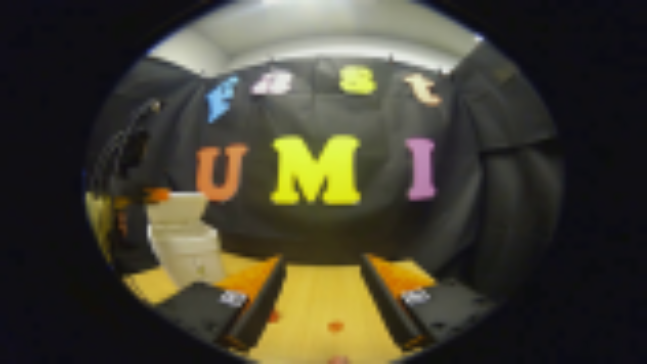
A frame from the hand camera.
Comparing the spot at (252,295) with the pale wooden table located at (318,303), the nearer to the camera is the spot at (252,295).
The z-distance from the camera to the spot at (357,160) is 686 millimeters.
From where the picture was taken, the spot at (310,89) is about 733 millimeters away.
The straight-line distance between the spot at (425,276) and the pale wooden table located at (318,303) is 532 millimeters.
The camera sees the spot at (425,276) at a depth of 564 millimeters.
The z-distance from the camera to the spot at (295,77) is 743 millimeters.
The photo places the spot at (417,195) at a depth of 673 millimeters.
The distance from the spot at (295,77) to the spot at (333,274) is 1249 millimeters.
